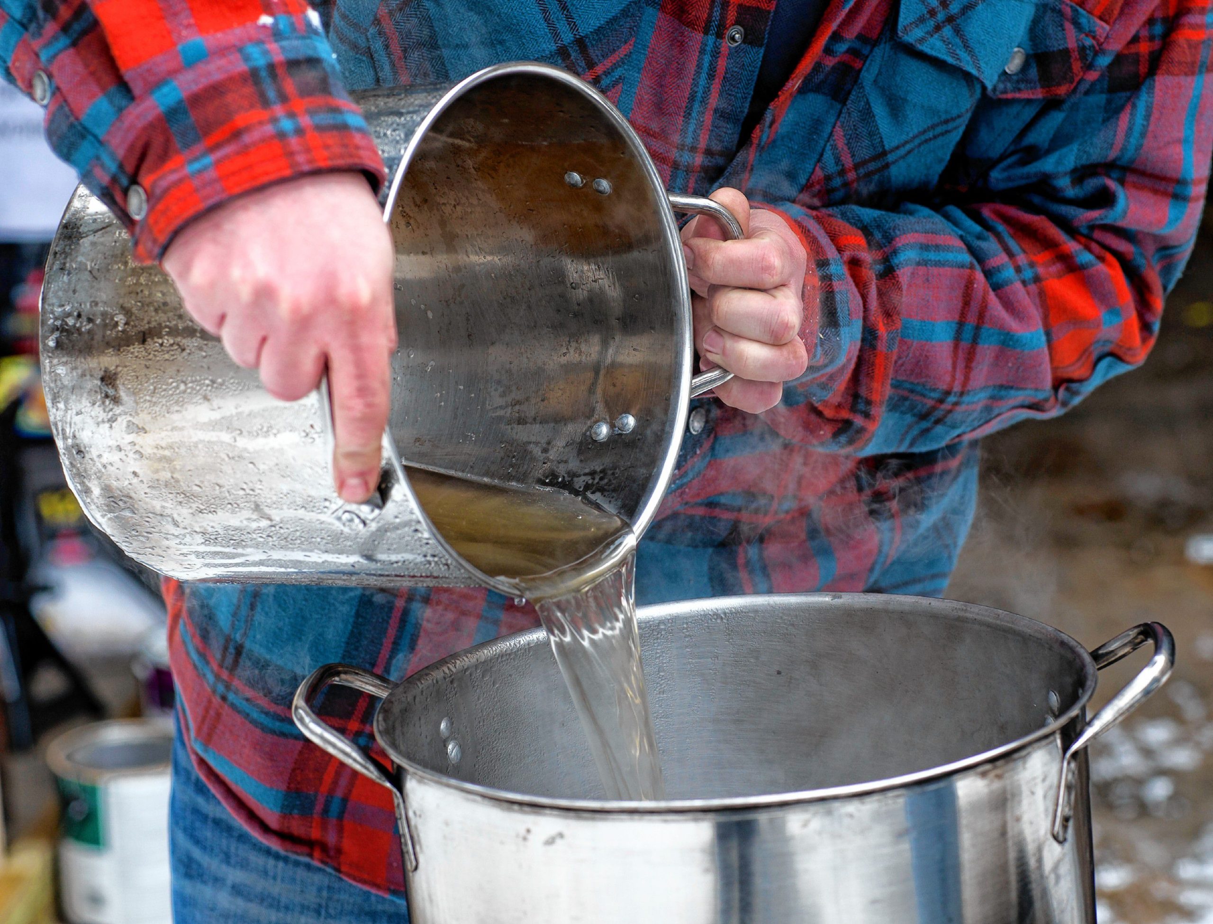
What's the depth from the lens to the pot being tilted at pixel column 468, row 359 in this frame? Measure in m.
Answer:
That's 0.996 m.
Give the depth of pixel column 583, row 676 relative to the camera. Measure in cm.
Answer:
Its depth is about 92.9 cm.
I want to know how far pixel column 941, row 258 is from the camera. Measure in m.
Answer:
1.114 m or so.
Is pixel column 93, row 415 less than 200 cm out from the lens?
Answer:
yes
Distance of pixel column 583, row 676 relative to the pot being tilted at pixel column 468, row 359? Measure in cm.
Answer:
They're about 18.1 cm apart.
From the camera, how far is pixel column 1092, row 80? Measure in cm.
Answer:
114.8 cm.
